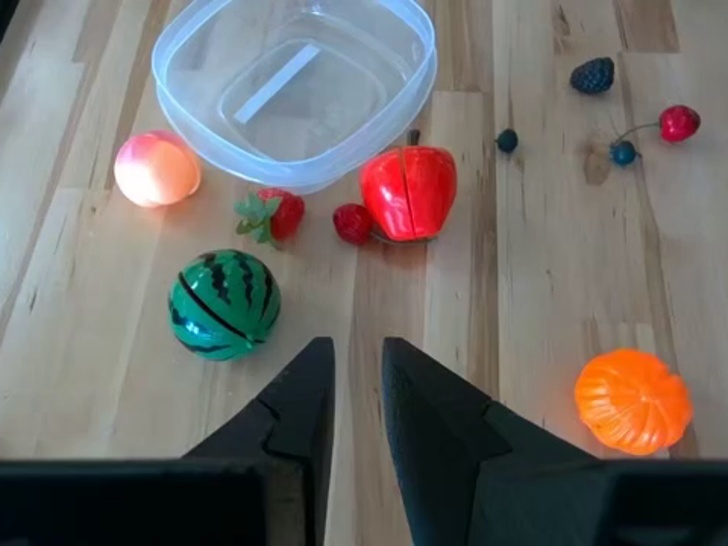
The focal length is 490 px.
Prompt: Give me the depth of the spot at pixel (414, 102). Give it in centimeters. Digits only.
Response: 36.0

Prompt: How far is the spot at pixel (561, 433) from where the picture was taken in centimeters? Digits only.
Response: 27.6

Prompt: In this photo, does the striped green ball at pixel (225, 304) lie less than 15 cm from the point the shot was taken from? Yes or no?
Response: no

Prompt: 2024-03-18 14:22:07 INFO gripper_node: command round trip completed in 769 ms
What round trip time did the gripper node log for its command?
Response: The logged round trip time was 769 ms.

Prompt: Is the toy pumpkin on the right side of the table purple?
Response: No, the toy pumpkin is orange.

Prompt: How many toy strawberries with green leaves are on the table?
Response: There is one toy strawberry with green leaves.

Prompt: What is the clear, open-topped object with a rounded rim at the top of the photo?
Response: It is a clear plastic container.

